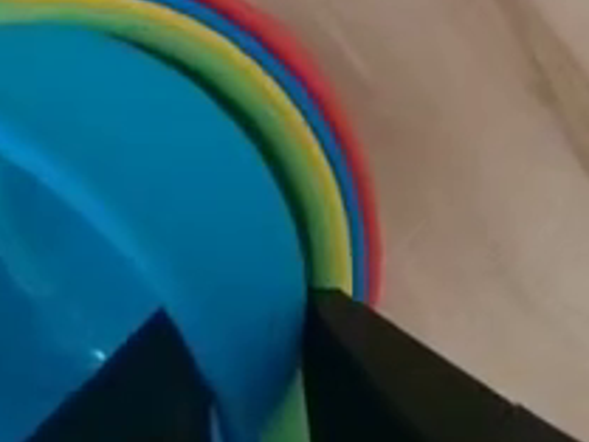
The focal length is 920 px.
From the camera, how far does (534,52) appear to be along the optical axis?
170mm

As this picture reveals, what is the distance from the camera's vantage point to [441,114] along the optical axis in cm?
17.4

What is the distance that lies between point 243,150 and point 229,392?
0.029m

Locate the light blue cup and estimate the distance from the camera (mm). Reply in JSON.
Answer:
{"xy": [9, 280], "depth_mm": 126}

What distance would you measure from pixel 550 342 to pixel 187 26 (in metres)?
0.106

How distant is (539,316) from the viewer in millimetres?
181

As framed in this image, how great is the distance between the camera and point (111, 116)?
94 mm

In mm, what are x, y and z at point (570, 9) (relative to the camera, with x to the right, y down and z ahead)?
(48, -38, 167)

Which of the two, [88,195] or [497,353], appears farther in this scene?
[497,353]

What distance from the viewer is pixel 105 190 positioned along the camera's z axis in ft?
0.282

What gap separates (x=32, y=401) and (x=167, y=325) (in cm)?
4.2

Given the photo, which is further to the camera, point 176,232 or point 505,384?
point 505,384

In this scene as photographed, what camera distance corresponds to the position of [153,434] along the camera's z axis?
0.228 feet

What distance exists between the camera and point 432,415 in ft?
0.248

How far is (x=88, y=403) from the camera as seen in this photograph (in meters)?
0.074

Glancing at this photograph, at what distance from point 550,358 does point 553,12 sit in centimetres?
6.6

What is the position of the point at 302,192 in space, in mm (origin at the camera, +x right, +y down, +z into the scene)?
(1, -3, 113)

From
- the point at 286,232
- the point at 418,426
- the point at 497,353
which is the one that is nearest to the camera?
the point at 418,426
